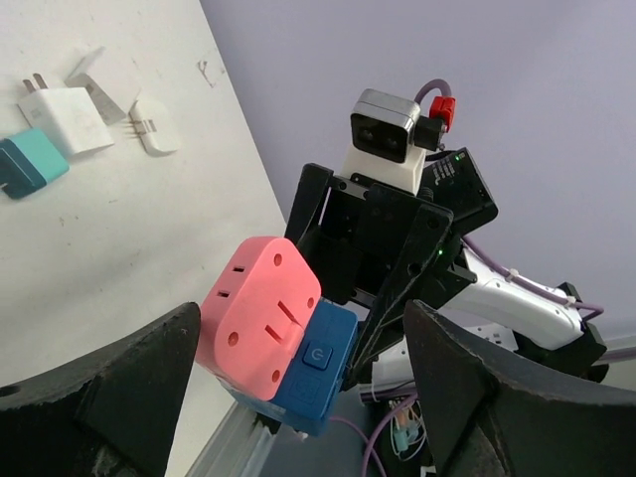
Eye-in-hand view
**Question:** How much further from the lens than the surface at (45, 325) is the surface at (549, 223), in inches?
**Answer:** 17.1 inches

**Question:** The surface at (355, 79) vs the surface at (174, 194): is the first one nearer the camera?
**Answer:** Nope

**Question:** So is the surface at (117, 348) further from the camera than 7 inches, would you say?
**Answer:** Nope

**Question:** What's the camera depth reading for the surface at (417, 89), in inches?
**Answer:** 28.1 inches

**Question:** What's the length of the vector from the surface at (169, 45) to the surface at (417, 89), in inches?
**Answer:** 16.8 inches

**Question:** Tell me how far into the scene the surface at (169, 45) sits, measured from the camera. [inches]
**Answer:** 22.3 inches

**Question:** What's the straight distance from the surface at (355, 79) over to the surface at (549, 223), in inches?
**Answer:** 18.0 inches

